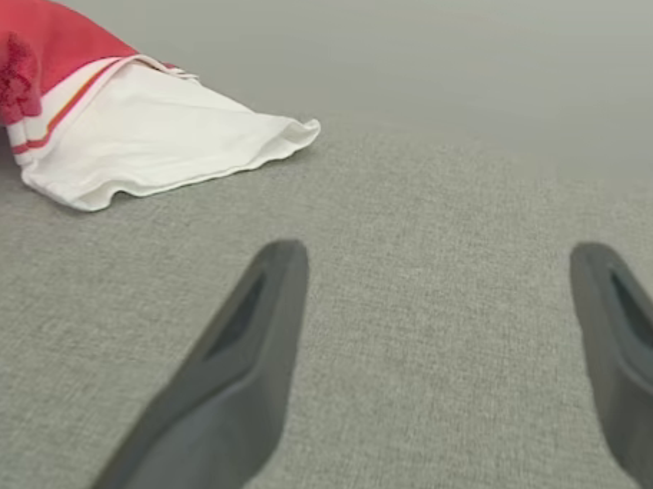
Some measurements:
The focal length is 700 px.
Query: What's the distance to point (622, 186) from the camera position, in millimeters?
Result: 371 millimeters or so.
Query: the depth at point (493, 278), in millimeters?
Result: Looks like 288 millimeters.
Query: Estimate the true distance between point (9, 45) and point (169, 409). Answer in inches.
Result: Around 10.3 inches.
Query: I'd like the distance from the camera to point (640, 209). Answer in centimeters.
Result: Its depth is about 35.1 centimeters.
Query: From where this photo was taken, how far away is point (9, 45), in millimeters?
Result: The depth is 297 millimeters.
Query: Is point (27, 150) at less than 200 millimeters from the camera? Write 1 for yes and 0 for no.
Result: 0
